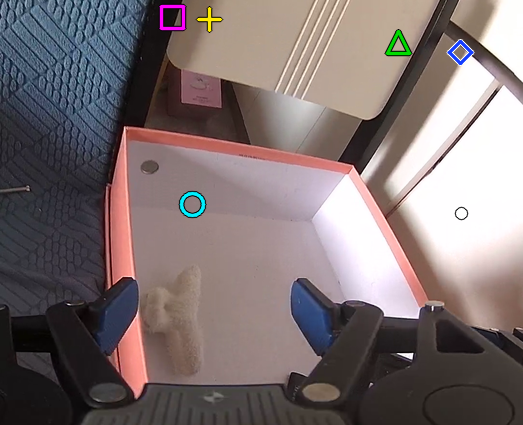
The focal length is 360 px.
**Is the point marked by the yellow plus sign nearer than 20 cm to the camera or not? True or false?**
False.

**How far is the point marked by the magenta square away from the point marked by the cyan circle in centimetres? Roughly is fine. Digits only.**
23

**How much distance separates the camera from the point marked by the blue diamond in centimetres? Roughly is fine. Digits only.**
47

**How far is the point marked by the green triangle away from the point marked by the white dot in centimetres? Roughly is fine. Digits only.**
26

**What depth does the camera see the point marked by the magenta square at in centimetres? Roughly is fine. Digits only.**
29

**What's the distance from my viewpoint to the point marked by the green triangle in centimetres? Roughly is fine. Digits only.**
39

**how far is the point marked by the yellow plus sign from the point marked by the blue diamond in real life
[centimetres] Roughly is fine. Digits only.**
42

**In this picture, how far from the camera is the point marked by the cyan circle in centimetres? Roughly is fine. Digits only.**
45

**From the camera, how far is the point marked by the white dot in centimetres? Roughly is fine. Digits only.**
48

